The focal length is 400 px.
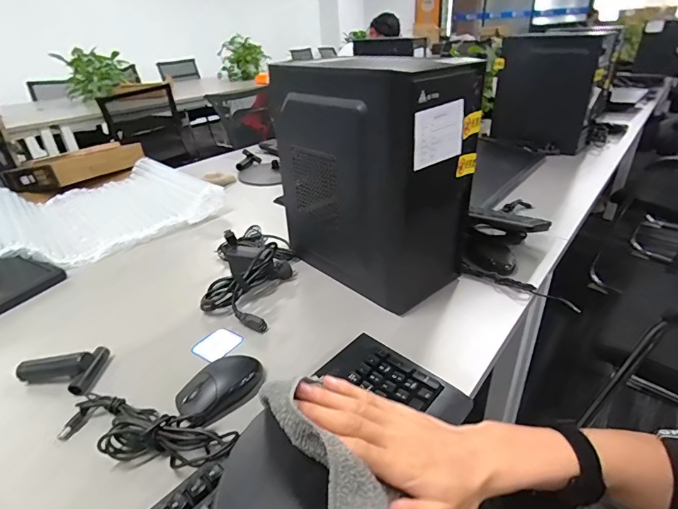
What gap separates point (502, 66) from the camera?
135.5cm

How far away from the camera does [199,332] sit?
24.21 inches

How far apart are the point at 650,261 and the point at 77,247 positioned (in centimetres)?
250.2

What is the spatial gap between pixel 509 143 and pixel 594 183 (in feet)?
1.264

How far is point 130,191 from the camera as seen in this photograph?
1.123 meters

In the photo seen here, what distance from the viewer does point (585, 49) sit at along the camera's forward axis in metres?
1.182

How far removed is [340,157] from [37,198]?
7.298ft

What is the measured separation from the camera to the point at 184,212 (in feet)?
3.167

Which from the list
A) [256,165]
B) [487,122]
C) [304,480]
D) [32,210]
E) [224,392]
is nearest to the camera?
[304,480]

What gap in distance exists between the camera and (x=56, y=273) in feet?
2.530

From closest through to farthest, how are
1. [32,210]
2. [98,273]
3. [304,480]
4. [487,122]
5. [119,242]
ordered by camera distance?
[304,480] → [98,273] → [119,242] → [32,210] → [487,122]

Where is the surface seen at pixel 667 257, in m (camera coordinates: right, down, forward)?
(1.734, 0.017, 2.107)

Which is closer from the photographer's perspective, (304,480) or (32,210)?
(304,480)

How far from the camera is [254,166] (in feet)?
4.590

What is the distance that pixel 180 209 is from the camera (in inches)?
38.13

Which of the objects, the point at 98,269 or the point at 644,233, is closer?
the point at 98,269

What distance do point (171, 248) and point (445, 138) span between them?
2.055ft

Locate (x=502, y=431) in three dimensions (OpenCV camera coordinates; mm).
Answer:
(144, 155, 349)

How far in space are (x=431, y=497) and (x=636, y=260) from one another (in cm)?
230.4

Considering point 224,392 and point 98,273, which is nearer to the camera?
point 224,392

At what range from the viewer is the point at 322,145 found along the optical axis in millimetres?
604

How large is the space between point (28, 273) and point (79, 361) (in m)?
0.374

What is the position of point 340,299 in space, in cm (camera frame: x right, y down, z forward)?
(0.2, 7.9, 69.6)
